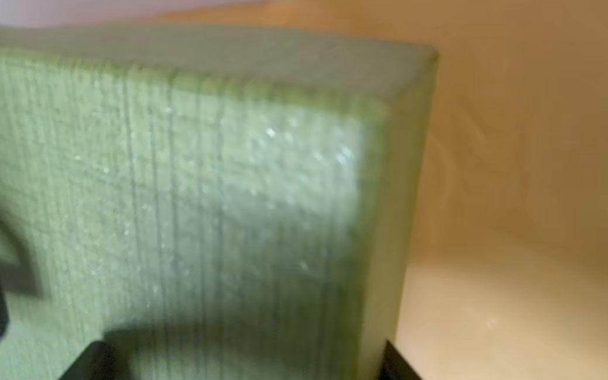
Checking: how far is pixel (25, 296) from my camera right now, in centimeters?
9.8

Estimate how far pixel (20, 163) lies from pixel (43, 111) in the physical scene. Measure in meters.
0.018

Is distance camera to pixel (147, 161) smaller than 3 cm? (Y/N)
N

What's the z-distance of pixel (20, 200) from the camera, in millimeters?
84

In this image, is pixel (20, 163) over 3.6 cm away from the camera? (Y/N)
Y

